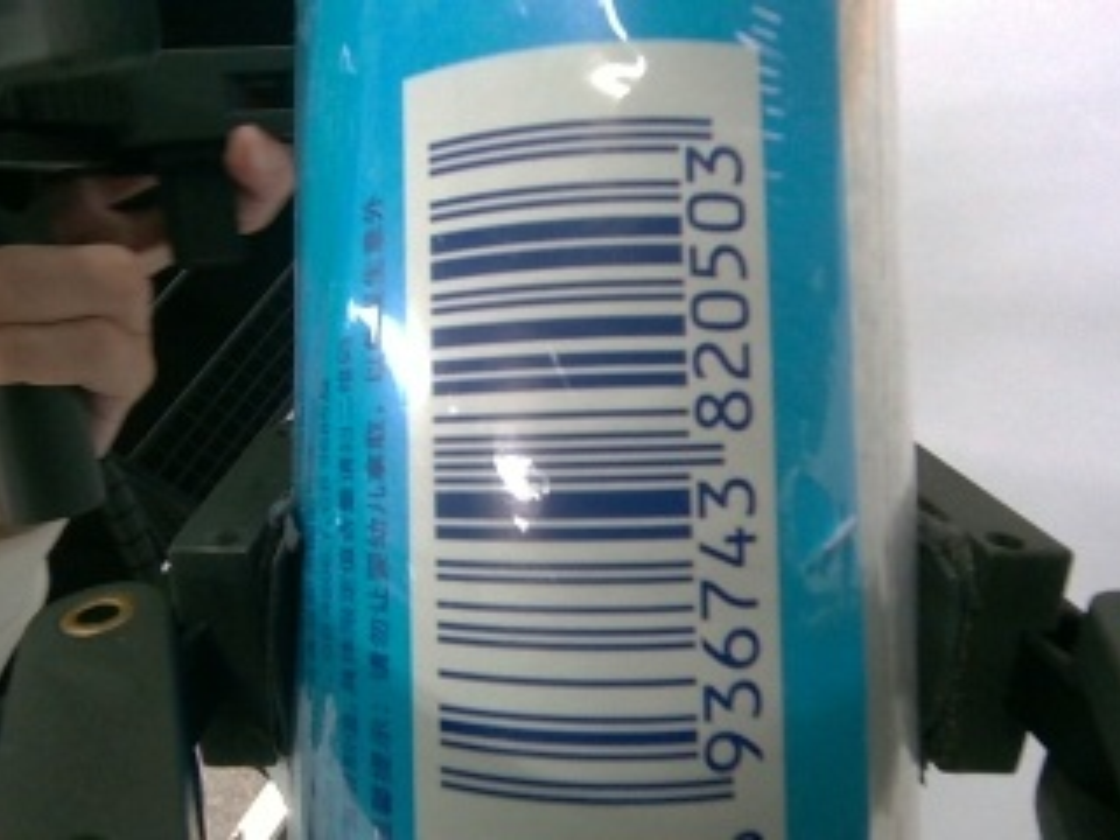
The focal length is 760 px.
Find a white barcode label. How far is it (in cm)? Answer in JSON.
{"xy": [600, 691], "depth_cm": 5.4}
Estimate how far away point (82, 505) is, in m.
0.17
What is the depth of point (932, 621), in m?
0.07
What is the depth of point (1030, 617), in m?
0.07
